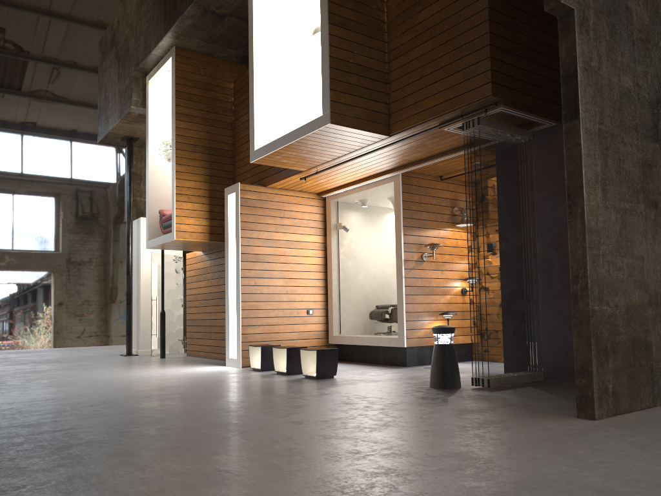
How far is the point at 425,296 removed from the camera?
906 cm

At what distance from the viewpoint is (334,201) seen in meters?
10.5

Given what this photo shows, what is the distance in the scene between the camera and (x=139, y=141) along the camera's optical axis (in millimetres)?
13659

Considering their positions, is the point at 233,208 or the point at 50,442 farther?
the point at 233,208

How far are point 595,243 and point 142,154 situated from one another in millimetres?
12194

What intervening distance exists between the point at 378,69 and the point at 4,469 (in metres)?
5.93

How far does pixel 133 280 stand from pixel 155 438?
10.3m

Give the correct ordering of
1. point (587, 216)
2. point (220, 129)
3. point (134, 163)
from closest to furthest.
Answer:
point (587, 216) < point (220, 129) < point (134, 163)

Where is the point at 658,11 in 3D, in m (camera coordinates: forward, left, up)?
(5.37, -3.07, 2.48)

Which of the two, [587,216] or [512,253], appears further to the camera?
[512,253]

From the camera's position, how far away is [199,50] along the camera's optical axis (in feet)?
34.5

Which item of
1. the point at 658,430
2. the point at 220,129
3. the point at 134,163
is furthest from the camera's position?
the point at 134,163

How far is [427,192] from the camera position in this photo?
9.23 m

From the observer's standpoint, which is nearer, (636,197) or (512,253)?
(636,197)

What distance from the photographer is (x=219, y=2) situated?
8.96 metres

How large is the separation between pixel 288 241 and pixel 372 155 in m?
2.65

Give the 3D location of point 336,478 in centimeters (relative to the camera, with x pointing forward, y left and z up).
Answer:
(292, -3, -103)

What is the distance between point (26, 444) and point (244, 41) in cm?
830

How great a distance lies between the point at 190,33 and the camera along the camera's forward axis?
32.5 ft

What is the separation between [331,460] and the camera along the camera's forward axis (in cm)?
330

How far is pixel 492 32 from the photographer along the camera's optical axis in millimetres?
5995

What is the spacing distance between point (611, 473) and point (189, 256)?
10.8m

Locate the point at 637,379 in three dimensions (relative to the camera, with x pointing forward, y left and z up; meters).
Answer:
(4.70, -2.52, -0.85)
